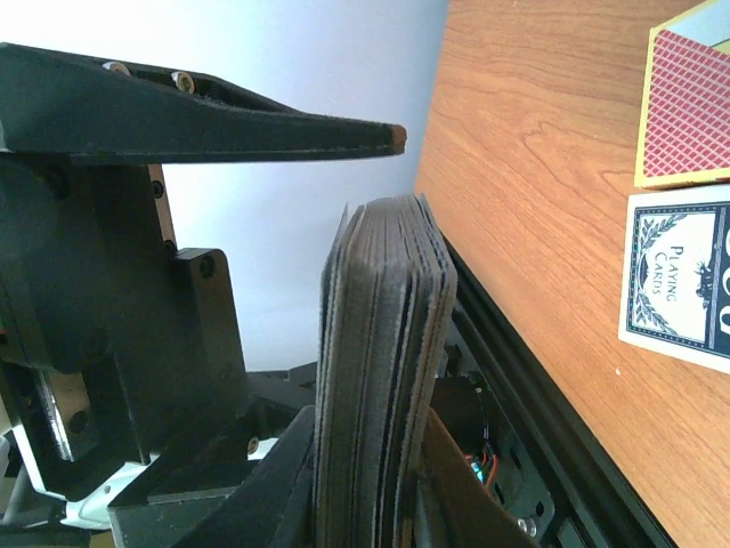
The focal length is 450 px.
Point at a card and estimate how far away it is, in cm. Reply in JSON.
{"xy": [675, 293], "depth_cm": 16.9}
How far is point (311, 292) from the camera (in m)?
0.635
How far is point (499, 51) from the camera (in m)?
0.337
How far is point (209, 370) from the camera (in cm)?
15.5
